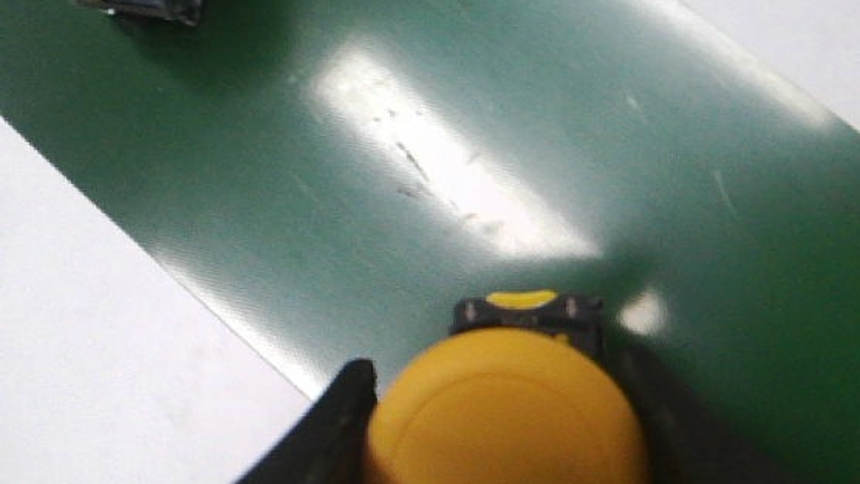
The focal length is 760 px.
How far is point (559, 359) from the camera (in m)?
0.093
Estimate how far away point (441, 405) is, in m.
0.090
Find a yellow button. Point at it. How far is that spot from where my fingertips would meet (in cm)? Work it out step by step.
Where the fingertips would meet: at (505, 413), depth ≈ 11.7 cm
Yellow button: at (506, 483), depth ≈ 8.7 cm
Forward = object depth - fingertip depth = 8.7 - 11.7 = -3.0 cm
Right of the fingertips ≈ 0.0 cm
Down from the fingertips ≈ 0.0 cm
Straight-line distance = √(forward² + right² + down²) = √((-3.0)² + 0.0² + 0.0²) = 3.0 cm
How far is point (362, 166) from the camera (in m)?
0.191
